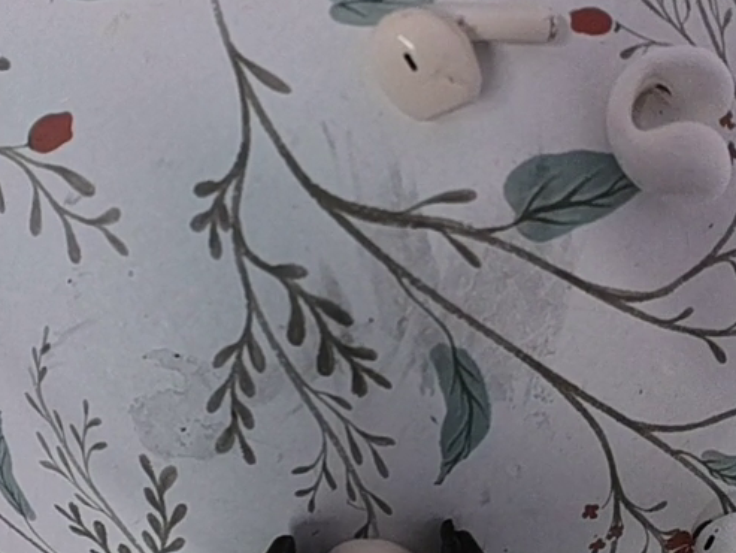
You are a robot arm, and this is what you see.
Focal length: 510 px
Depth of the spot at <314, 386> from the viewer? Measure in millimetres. about 87 millimetres
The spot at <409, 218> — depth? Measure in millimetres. about 82 millimetres
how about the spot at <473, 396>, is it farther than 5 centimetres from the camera yes
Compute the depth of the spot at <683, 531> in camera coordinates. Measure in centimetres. about 9.1 centimetres
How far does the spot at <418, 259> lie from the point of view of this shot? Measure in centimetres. about 8.3 centimetres
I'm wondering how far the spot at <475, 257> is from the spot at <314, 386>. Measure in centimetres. about 3.5 centimetres
